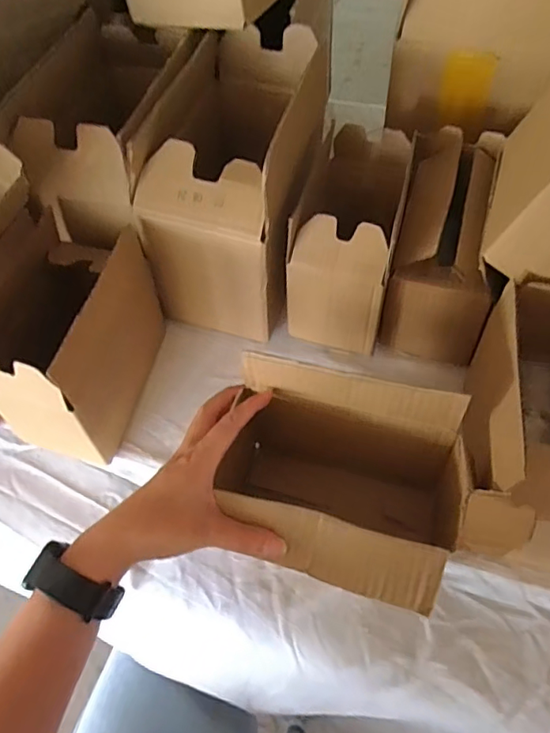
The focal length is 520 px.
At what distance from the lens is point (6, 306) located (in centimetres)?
47.1

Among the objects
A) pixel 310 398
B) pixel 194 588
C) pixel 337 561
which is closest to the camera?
pixel 337 561

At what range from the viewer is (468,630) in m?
0.43

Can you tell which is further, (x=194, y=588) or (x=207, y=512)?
(x=194, y=588)

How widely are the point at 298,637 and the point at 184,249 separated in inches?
14.29

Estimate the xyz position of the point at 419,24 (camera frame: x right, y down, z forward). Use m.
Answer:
(0.149, -0.353, 0.539)

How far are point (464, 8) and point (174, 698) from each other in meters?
0.74

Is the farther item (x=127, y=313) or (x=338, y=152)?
(x=338, y=152)

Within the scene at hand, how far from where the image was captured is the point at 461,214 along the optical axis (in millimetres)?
492

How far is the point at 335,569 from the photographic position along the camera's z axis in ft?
1.20

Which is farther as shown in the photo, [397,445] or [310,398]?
[397,445]

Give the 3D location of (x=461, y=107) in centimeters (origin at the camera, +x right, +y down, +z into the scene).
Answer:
(20.6, -28.5, 57.4)

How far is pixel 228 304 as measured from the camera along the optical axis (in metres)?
0.55

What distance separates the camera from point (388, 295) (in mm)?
516

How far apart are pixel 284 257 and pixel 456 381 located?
8.94 inches

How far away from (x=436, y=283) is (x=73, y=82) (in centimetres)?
44.0

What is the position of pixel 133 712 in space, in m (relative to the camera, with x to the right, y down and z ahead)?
(-0.130, 0.320, 0.483)

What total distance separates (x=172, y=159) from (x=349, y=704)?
1.598 feet

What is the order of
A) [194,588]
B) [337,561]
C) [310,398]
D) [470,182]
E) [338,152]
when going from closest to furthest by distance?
[337,561] < [310,398] < [194,588] < [470,182] < [338,152]

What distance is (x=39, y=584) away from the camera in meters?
0.34

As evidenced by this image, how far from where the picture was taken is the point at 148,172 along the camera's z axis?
47.2cm

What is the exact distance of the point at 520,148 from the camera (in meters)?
0.49

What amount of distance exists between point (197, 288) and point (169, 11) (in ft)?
0.90
